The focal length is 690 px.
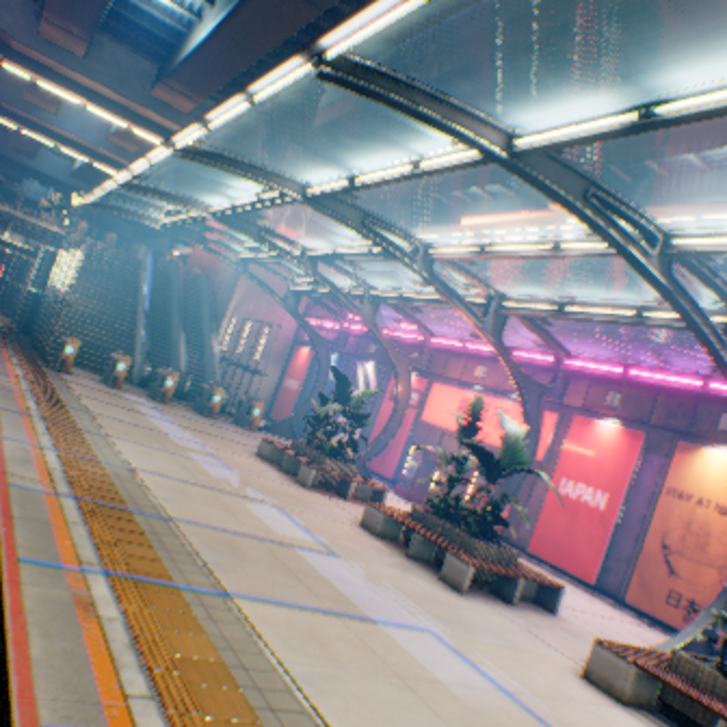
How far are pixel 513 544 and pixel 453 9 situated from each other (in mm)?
16844

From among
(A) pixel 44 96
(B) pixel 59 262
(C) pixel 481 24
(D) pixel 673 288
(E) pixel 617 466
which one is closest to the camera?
(D) pixel 673 288

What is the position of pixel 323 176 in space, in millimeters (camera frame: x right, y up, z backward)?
(-2361, 10706, -39852)

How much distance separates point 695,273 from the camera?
12499 millimetres

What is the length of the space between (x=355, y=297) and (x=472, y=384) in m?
5.54

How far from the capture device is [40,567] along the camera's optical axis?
699cm

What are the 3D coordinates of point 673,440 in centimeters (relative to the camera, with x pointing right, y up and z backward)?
(805, -201, -1820)

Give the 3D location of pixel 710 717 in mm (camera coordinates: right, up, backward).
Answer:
(4620, -4727, -9279)

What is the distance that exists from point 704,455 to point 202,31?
2381cm

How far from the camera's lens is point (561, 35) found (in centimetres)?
2193

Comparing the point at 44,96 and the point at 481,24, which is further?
the point at 44,96

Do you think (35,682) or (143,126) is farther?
(143,126)

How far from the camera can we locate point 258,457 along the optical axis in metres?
21.7

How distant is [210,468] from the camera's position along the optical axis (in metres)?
16.5

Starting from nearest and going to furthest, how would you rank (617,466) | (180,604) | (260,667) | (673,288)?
(260,667)
(180,604)
(673,288)
(617,466)

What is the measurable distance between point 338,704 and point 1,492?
17.9ft

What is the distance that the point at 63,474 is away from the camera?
1098 cm

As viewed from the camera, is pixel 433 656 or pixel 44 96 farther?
pixel 44 96

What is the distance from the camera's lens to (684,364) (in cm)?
1871

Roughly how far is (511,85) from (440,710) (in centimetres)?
2347

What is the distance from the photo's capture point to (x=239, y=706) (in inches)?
222

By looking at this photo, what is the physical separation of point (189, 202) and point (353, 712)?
60.9 ft

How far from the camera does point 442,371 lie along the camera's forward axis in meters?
27.3
